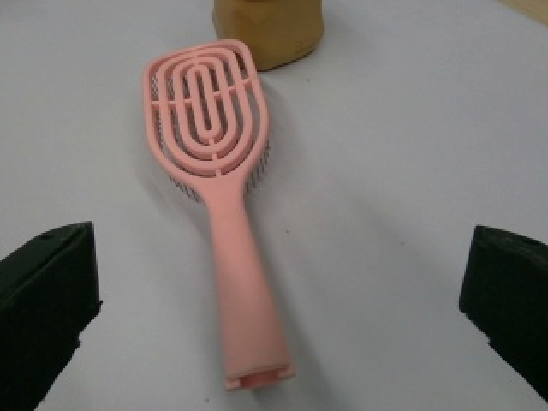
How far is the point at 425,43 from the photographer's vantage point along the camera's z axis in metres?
0.31

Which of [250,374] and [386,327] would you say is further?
[386,327]

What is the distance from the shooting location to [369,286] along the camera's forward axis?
20.6 cm

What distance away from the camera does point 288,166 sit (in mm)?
243

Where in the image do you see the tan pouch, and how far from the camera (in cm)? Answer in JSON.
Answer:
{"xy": [269, 31], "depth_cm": 25.6}

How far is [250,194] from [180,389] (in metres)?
0.12

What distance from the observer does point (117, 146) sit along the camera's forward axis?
0.806 feet

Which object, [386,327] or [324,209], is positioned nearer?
[386,327]

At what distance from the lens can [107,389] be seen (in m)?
0.17

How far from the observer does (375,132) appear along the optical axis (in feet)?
0.85

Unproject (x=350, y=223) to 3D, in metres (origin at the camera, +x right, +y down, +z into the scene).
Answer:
(0.044, 0.011, 0.224)

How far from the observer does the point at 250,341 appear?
15.6cm

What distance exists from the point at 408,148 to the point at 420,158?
10 millimetres

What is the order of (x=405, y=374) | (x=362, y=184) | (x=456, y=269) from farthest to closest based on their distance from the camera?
(x=362, y=184)
(x=456, y=269)
(x=405, y=374)

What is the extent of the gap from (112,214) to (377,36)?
0.812ft

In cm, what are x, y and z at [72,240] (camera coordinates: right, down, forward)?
(-4.3, 0.7, 7.5)

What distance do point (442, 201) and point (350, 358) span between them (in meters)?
0.11

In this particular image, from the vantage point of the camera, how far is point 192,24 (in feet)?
1.02
